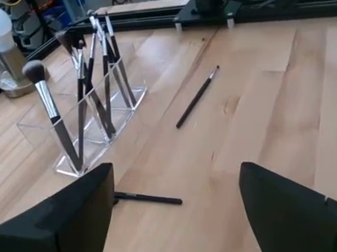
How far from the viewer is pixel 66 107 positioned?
18.15 inches

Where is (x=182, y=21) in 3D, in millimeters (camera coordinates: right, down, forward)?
(27, -205, 563)

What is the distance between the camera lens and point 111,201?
99 mm

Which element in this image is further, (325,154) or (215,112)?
(215,112)

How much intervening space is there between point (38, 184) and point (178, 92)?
0.224m

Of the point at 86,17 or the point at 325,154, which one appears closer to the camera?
the point at 325,154

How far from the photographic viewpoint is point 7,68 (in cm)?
52.0

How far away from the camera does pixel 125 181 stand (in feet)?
1.023

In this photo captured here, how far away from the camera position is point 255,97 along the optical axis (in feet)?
1.212

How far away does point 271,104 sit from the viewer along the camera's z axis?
35.1cm

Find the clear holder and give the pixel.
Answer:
(90, 130)

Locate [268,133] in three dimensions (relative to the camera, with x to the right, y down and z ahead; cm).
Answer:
(10.8, 0.9, 31.7)

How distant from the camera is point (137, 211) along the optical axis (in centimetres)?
27.8

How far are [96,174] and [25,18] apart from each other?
3.149 meters

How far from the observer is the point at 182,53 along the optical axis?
1.654 feet

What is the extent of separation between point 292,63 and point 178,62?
176 mm

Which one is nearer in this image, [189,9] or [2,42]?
[2,42]
